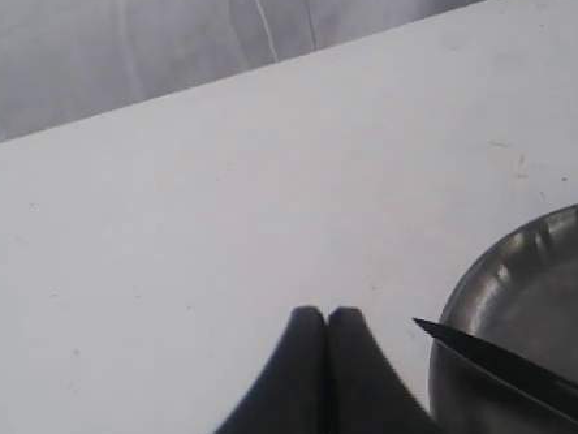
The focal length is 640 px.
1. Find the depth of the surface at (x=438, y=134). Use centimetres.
approx. 53.0 centimetres
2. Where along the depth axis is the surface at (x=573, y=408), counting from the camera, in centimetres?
approx. 32.7 centimetres
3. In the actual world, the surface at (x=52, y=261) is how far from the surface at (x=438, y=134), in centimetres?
approx. 32.8 centimetres
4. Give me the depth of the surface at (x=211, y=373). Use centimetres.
approx. 40.0 centimetres
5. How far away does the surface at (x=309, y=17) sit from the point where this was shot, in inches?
approx. 27.1 inches
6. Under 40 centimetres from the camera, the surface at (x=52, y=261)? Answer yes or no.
no
